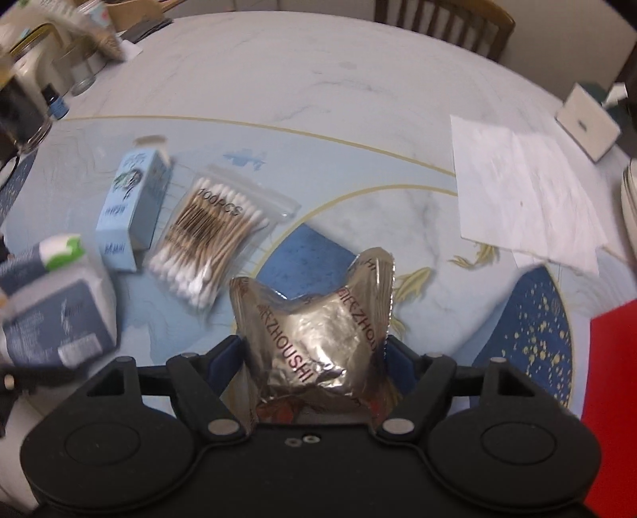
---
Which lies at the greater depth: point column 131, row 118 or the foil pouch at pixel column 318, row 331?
Point column 131, row 118
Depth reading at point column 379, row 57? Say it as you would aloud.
Two hundred seventy-nine millimetres
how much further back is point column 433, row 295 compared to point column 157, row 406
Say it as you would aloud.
Thirty-four millimetres
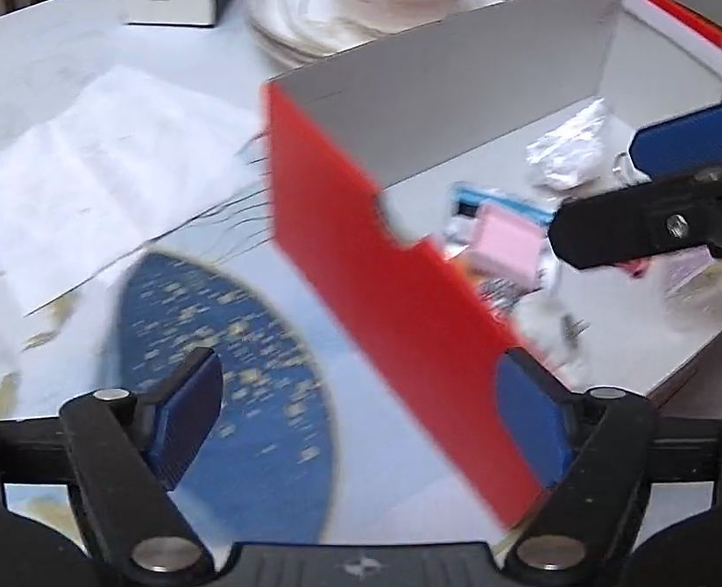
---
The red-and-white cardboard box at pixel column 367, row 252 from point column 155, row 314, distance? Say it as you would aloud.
One hundred thirty-one millimetres
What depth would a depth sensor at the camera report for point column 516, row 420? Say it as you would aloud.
One hundred twenty-eight millimetres
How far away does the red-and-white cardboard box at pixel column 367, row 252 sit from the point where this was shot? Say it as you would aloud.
Two hundred seventy-one millimetres
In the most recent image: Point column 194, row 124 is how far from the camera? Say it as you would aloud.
Four hundred twenty-five millimetres
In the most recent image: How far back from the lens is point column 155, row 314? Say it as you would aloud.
Three hundred thirty-six millimetres
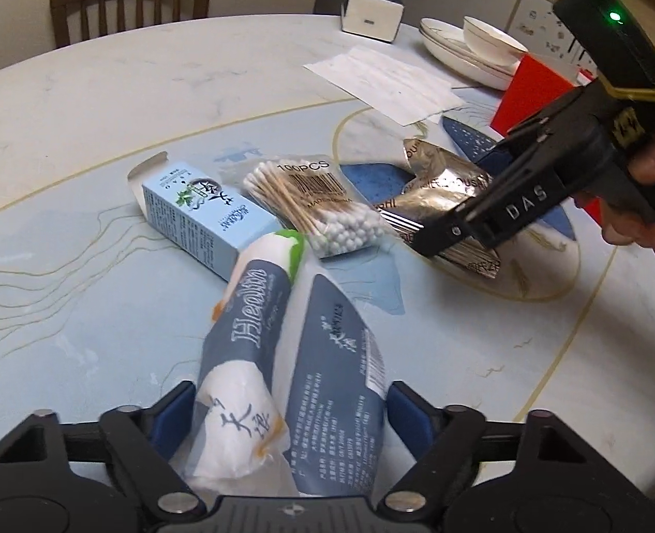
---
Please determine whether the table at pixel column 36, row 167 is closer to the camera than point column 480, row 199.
No
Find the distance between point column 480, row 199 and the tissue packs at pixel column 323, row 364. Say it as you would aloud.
One hundred fifteen millimetres
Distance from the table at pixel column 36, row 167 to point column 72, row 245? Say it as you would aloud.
Ninety-seven millimetres
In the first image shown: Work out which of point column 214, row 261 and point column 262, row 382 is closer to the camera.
Point column 262, row 382
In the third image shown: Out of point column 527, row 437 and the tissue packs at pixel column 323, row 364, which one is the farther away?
The tissue packs at pixel column 323, row 364
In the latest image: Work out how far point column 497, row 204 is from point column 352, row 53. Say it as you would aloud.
Three hundred ninety millimetres
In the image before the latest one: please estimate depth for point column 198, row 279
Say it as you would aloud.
Three hundred fifty-two millimetres
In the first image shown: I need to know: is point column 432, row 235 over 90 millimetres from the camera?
Yes
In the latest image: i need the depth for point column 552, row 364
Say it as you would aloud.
Two hundred sixteen millimetres
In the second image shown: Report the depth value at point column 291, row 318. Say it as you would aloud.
Three hundred forty-one millimetres
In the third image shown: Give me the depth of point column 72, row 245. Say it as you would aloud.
One hundred eighty-seven millimetres
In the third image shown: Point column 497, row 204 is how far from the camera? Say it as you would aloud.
One hundred sixty-five millimetres
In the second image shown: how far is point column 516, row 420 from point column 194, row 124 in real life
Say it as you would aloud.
Three hundred fifty-eight millimetres
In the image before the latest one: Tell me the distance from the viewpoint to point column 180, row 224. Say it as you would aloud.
Three hundred seventy-three millimetres
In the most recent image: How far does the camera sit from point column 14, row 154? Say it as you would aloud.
Two hundred twenty-four millimetres
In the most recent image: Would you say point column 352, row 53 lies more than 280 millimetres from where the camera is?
Yes
